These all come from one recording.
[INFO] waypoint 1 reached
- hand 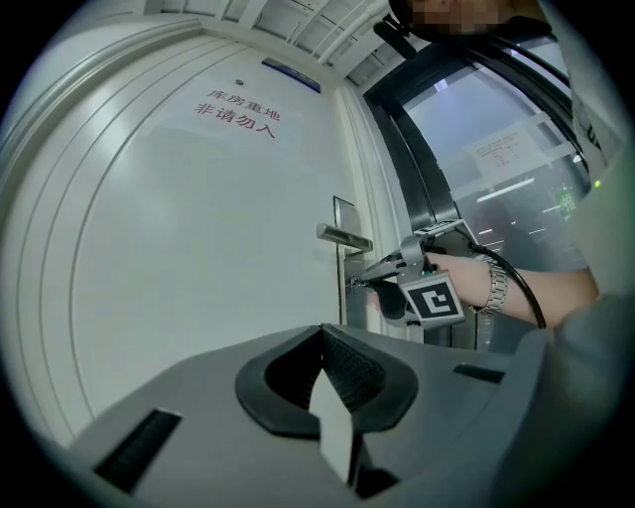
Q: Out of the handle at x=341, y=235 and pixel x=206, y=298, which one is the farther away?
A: The handle at x=341, y=235 is deeper.
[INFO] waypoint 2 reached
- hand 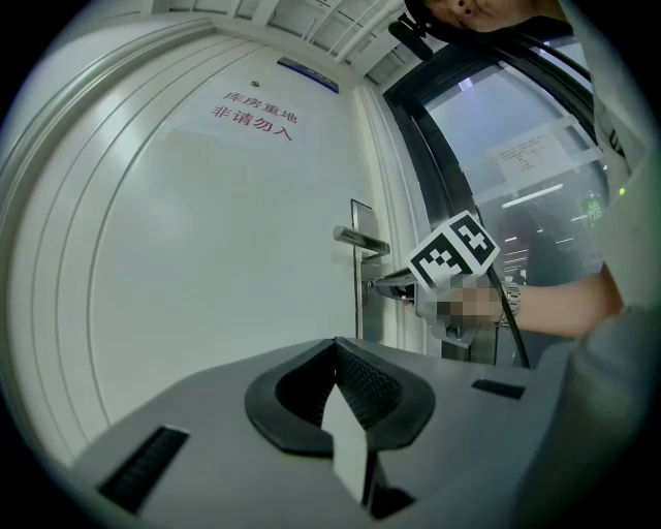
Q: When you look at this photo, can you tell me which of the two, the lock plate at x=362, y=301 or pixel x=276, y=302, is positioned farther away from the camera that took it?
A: The more distant is the lock plate at x=362, y=301.
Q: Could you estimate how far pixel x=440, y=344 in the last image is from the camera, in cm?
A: The camera is 42.7 cm from pixel x=440, y=344 in the last image.
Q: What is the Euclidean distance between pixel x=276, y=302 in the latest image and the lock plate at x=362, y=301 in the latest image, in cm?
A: I get 16.7 cm.
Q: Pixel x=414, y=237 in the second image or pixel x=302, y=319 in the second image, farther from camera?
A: Pixel x=414, y=237 in the second image is the more distant one.
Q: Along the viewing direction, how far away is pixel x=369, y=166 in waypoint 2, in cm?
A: 42.6 cm.
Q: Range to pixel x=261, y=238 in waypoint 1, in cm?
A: Around 22.1 cm.
